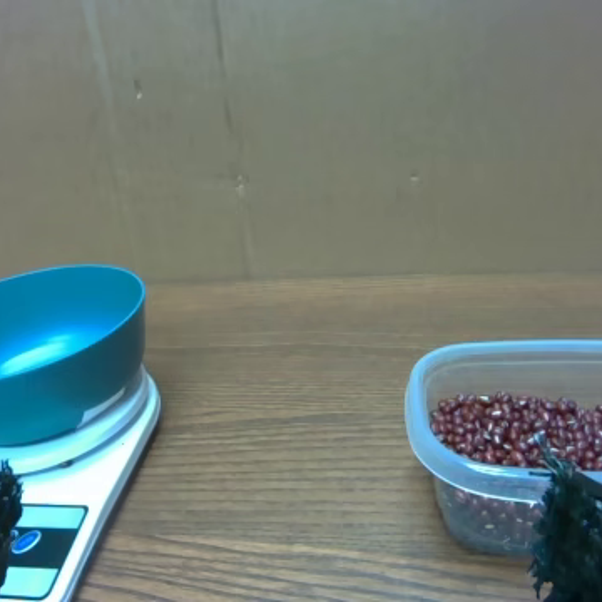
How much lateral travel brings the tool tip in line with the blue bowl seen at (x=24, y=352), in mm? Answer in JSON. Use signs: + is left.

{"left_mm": 213}

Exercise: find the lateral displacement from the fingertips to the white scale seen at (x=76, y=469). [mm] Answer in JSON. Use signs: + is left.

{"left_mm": 134}

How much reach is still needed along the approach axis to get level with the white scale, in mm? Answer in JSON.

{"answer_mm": 194}

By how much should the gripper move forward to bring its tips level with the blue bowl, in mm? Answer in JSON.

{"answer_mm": 306}

